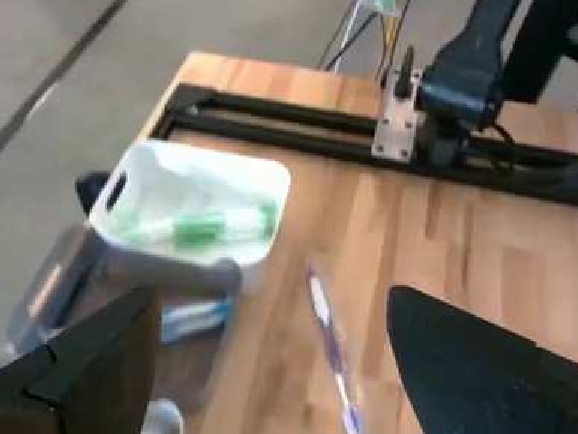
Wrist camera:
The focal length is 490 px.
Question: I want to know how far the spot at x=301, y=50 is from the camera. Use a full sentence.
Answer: Seen from the camera, the spot at x=301, y=50 lies at a depth of 2199 mm.

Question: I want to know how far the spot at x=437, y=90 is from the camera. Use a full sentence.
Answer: Seen from the camera, the spot at x=437, y=90 lies at a depth of 546 mm.

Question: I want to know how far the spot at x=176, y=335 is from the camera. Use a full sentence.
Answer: Seen from the camera, the spot at x=176, y=335 lies at a depth of 485 mm.

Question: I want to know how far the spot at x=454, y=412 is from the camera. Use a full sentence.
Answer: Seen from the camera, the spot at x=454, y=412 lies at a depth of 85 mm.

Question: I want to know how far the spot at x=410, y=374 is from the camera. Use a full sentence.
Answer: Seen from the camera, the spot at x=410, y=374 lies at a depth of 99 mm.

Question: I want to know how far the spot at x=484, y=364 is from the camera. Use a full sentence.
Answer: Seen from the camera, the spot at x=484, y=364 lies at a depth of 76 mm.

